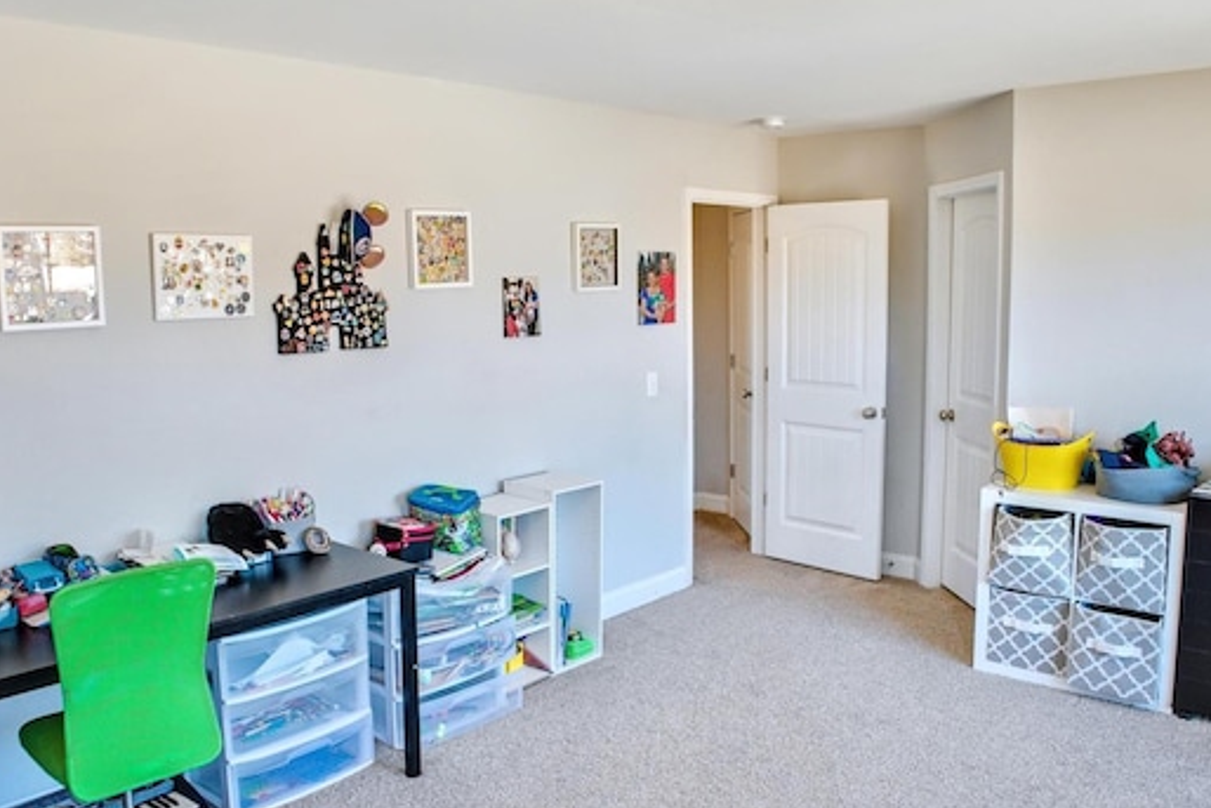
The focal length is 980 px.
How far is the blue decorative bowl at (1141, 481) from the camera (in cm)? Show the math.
Edge pixels: (1095, 481), (1195, 486)
Real size ~ 37.5 cm
Size in pixels = sqrt((1195 - 1095)**2 + (486 - 481)**2) = 100 px
Depth = focal length * real size / size in pixels = 980 * 37.5 / 100 = 367.5 cm
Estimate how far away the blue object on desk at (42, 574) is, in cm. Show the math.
Edge pixels: (13, 576), (65, 577)
Real size ~ 14.8 cm
Size in pixels = sqrt((65 - 13)**2 + (577 - 576)**2) = 52 px
Depth = focal length * real size / size in pixels = 980 * 14.8 / 52 = 278.9 cm
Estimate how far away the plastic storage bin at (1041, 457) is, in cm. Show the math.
Edge pixels: (994, 437), (1091, 450)
Real size ~ 39.2 cm
Size in pixels = sqrt((1091 - 994)**2 + (450 - 437)**2) = 98 px
Depth = focal length * real size / size in pixels = 980 * 39.2 / 98 = 392.0 cm
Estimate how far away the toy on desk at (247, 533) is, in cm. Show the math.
Edge pixels: (206, 514), (287, 547)
Real size ~ 28.0 cm
Size in pixels = sqrt((287 - 206)**2 + (547 - 514)**2) = 87 px
Depth = focal length * real size / size in pixels = 980 * 28.0 / 87 = 315.4 cm
